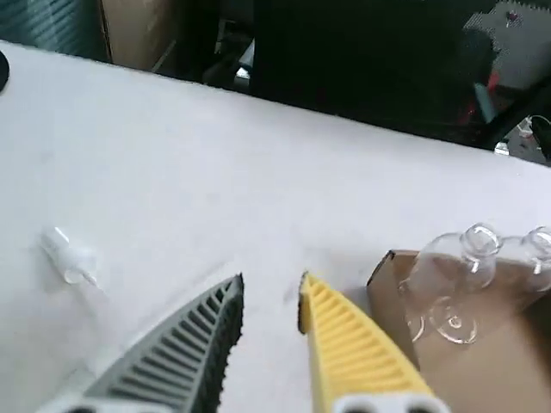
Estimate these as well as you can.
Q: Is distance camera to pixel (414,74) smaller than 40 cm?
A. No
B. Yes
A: A. No
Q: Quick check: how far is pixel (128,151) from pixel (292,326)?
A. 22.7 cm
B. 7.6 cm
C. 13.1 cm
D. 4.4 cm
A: A. 22.7 cm
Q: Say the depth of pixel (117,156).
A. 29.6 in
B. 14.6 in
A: B. 14.6 in
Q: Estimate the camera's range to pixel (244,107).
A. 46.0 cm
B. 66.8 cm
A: A. 46.0 cm
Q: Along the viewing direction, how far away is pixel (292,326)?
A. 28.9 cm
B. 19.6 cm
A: A. 28.9 cm
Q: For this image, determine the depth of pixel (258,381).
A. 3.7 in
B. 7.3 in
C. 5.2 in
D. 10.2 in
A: D. 10.2 in
